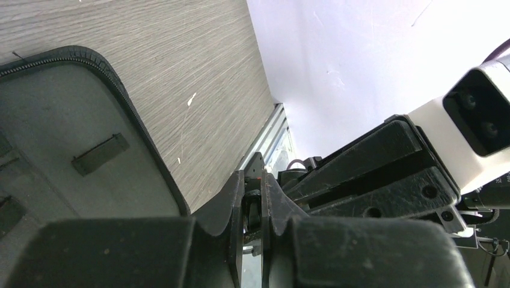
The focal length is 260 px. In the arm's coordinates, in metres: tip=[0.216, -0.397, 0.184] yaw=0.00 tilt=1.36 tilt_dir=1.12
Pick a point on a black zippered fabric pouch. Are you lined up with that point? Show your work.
Black zippered fabric pouch: pixel (83, 170)
Going straight down, the gripper lands at: (82, 183)
Offset right in the picture ≈ -0.001 m
Offset up in the picture ≈ 0.011 m
Picture right, in the arm's axes = (cos(yaw), sin(yaw)) = (cos(0.00), sin(0.00)) = (1.000, 0.000)
Picture up, in the arm's axes = (-sin(yaw), cos(yaw)) = (0.000, 1.000)
Move = offset right × picture right + offset up × picture up = -0.001 × (1.000, 0.000) + 0.011 × (0.000, 1.000) = (-0.001, 0.011) m
Goal = tip + move = (0.216, -0.397) + (-0.001, 0.011) = (0.215, -0.386) m
Distance to move = √((-0.001)² + 0.011²) = 0.011 m
Lined up (within 0.02 m)? 0.011 < 0.02, so yes
